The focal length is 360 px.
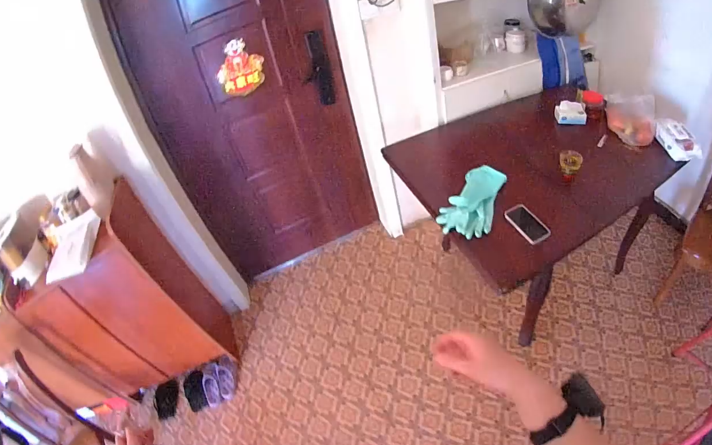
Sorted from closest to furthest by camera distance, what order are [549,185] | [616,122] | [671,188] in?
[549,185]
[616,122]
[671,188]

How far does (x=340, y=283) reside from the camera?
2085 mm

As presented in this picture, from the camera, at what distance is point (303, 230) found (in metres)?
2.226

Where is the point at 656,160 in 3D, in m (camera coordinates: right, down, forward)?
(1.309, -0.257, 1.130)

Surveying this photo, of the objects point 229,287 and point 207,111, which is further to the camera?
point 229,287

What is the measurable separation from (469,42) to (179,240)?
6.129 ft

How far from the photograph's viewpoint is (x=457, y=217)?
107.7 centimetres

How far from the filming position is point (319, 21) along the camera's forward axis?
56.23 inches

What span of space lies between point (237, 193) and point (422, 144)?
100.8cm

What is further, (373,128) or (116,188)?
(373,128)

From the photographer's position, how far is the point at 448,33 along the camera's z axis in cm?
181.1

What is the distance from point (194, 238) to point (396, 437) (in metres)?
1.392

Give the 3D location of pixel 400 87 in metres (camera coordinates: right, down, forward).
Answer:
(0.192, -0.623, 1.544)

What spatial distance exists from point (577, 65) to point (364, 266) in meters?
1.866

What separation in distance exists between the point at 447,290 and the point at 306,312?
809 millimetres

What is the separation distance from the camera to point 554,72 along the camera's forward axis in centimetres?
169.7

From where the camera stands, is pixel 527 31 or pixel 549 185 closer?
pixel 549 185

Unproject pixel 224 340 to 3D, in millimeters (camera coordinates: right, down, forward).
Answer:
(-768, 670, 1854)

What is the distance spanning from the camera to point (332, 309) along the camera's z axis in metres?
1.949

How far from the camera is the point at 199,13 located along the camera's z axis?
1202mm

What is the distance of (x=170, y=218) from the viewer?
1583 millimetres

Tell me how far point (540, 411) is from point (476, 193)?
2.815 feet

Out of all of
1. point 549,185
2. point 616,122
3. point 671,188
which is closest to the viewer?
point 549,185
